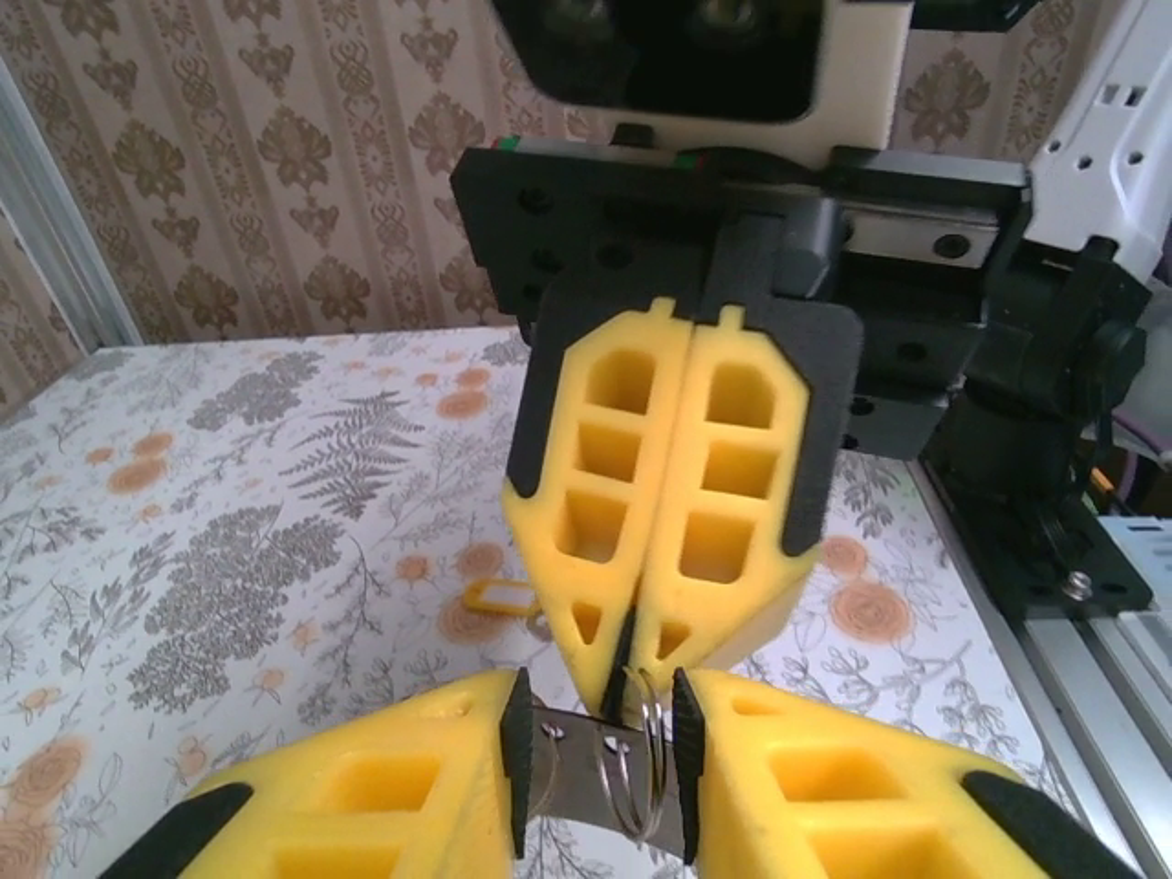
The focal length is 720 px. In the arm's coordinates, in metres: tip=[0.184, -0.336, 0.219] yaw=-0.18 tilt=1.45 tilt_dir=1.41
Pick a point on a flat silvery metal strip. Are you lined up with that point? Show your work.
Flat silvery metal strip: pixel (579, 781)
Spot straight below the gripper: (619, 781)
Gap right in the image ~ -0.006 m
Gap up in the image ~ 0.001 m
Image right, in the arm's axes = (cos(yaw), sin(yaw)) = (cos(-0.18), sin(-0.18)) = (0.984, -0.179)
Image up, in the arm's axes = (-sin(yaw), cos(yaw)) = (0.179, 0.984)
Move = gap right * image right + gap up * image up = -0.006 * (0.984, -0.179) + 0.001 * (0.179, 0.984) = (-0.006, 0.002) m
Goal = tip + move = (0.184, -0.336) + (-0.006, 0.002) = (0.178, -0.334) m
Distance to move = sqrt((-0.006)**2 + 0.002**2) = 0.006 m
Lined up (within 0.02 m)? 0.006 < 0.02, so yes
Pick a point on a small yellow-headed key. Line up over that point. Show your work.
Small yellow-headed key: pixel (491, 596)
Spot straight below the gripper: (619, 781)
Gap right in the image ~ -0.081 m
Gap up in the image ~ 0.217 m
Image right, in the arm's axes = (cos(yaw), sin(yaw)) = (cos(-0.18), sin(-0.18)) = (0.984, -0.179)
Image up, in the arm's axes = (-sin(yaw), cos(yaw)) = (0.179, 0.984)
Move = gap right * image right + gap up * image up = -0.081 * (0.984, -0.179) + 0.217 * (0.179, 0.984) = (-0.041, 0.228) m
Goal = tip + move = (0.184, -0.336) + (-0.041, 0.228) = (0.143, -0.108) m
Distance to move = sqrt((-0.041)**2 + 0.228**2) = 0.232 m
Lined up already (within 0.02 m)? 0.232 >= 0.02, so no
